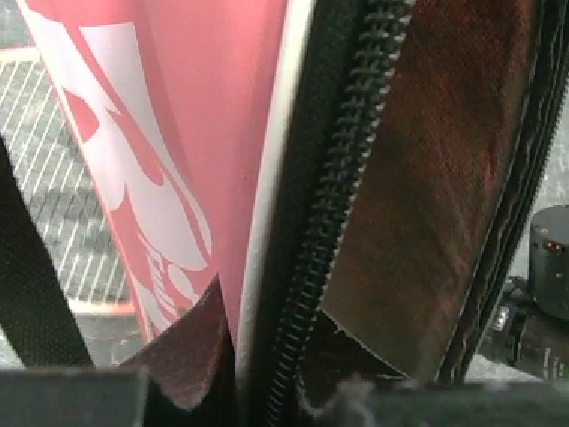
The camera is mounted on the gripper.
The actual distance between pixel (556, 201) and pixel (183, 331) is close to 68.3 centimeters.
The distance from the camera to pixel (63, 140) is 44.9 centimeters.
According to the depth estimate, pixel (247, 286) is 8.0 centimeters from the camera.
